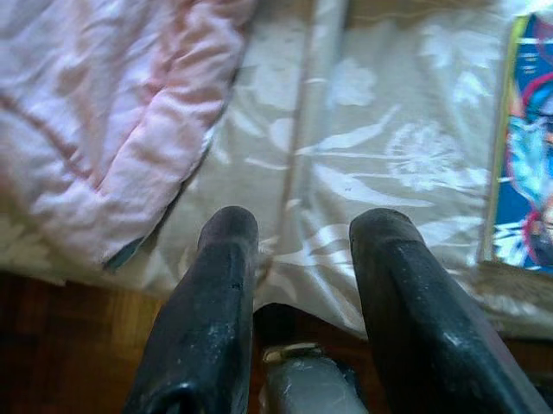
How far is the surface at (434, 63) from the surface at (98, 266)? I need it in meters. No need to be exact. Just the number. 0.31
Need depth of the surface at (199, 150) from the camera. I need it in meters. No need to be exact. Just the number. 0.26
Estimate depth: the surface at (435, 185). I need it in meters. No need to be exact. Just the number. 0.28
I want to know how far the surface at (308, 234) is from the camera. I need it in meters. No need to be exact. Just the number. 0.27
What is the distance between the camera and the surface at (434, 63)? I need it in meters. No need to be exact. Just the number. 0.29
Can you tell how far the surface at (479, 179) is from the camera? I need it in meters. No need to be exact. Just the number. 0.28
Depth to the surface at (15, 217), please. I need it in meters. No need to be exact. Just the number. 0.26
